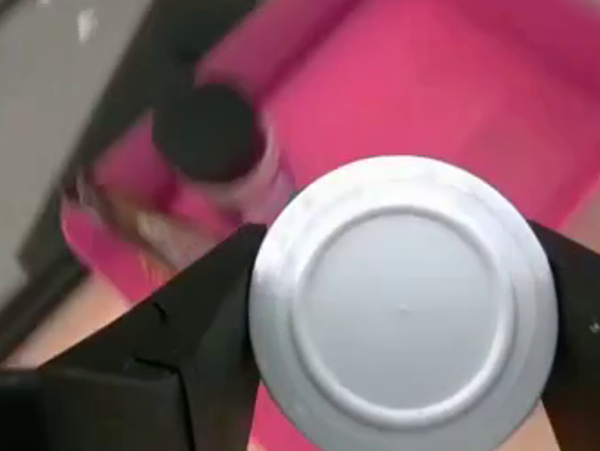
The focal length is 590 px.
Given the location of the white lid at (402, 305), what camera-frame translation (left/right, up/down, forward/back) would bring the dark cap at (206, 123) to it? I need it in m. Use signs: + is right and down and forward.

[+0.059, +0.029, -0.155]

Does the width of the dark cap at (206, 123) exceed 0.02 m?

Yes.

